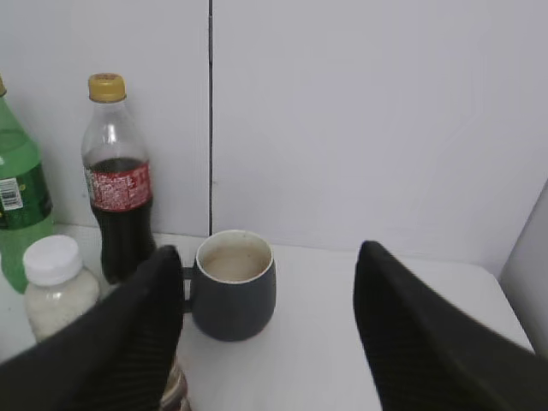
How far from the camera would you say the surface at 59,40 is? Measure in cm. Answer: ~44.1 cm.
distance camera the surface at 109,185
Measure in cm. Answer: ~40.1 cm.
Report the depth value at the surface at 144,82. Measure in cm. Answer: ~45.6 cm.
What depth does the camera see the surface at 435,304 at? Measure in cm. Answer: ~8.5 cm.
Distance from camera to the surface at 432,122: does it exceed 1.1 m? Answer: No.
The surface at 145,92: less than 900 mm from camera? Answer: Yes.
